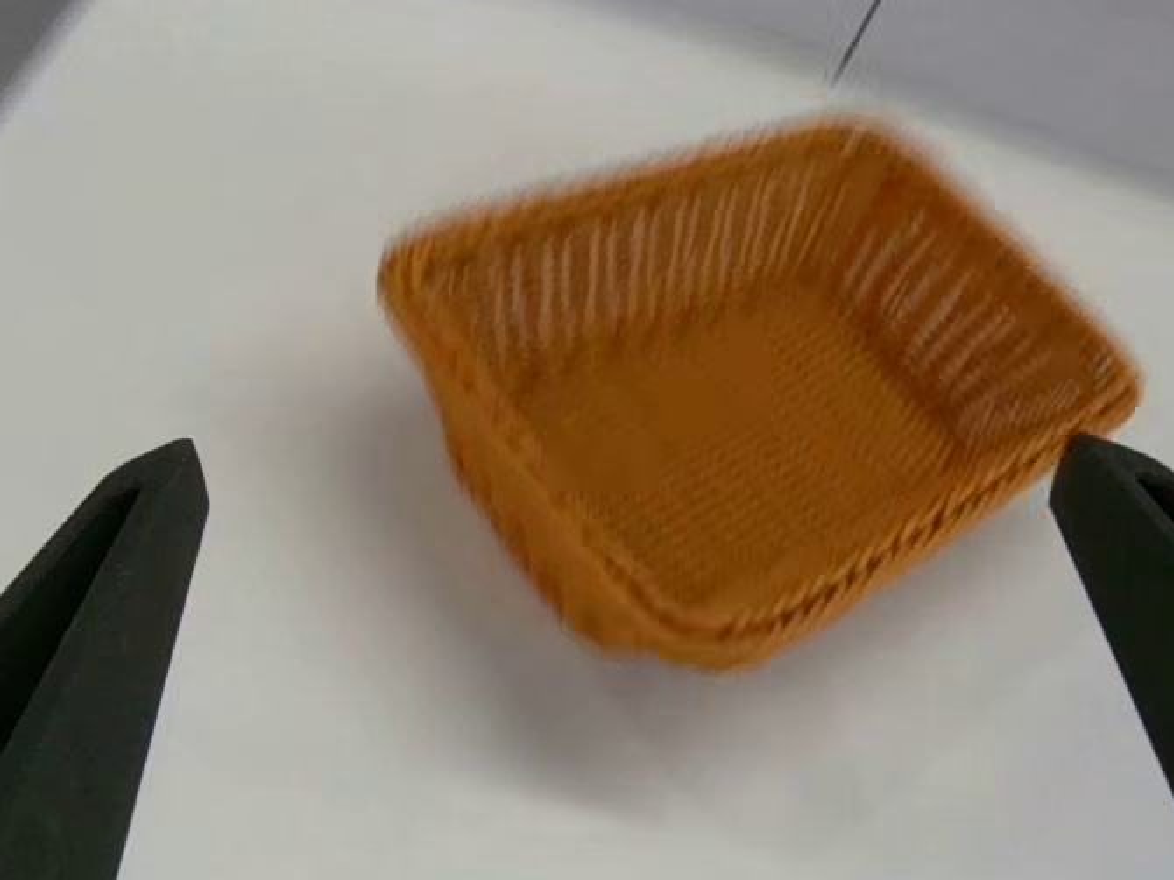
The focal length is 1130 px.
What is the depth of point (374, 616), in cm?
40.1
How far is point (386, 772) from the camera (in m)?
0.375
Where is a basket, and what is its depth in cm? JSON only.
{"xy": [761, 361], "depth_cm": 52.1}
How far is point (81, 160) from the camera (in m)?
0.458
